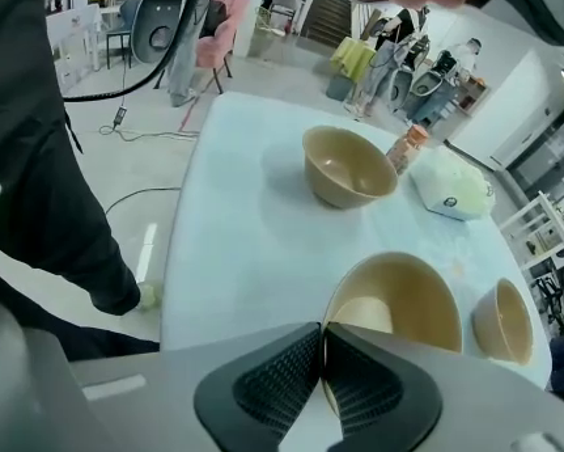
Measured from the camera, the spot at (452,260) sits behind the spot at (259,294) by 6 cm.
Comparing the spot at (164,190) and the spot at (330,96), the more distant object is the spot at (330,96).
In the real scene, the spot at (405,87) and the spot at (187,273) are separated by 258 cm, point to point.
